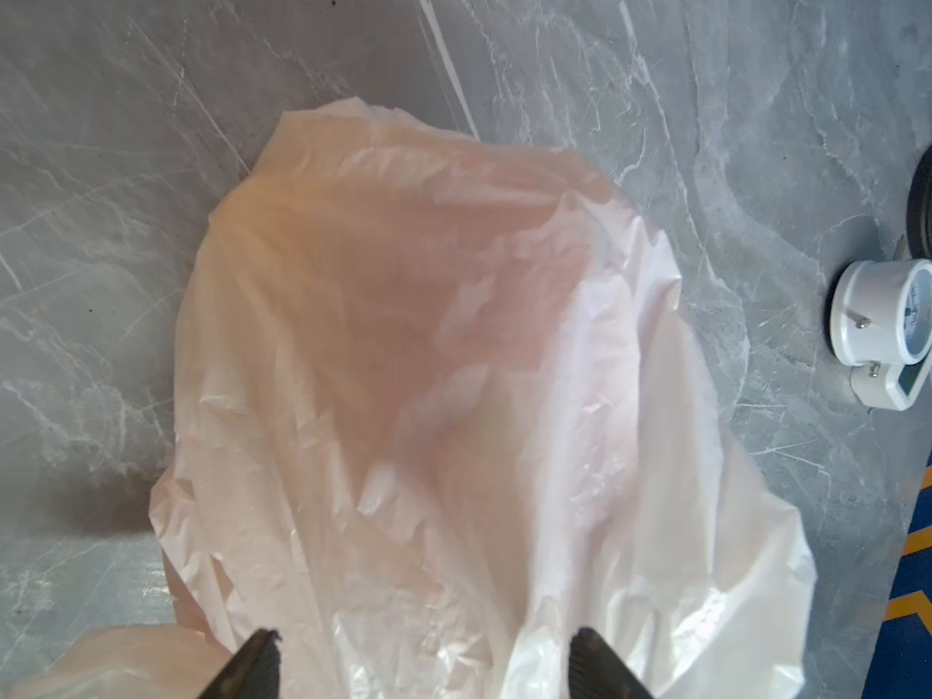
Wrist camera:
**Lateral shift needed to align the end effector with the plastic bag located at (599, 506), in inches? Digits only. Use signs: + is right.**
1.8

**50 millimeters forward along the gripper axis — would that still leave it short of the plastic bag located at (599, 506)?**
Nope

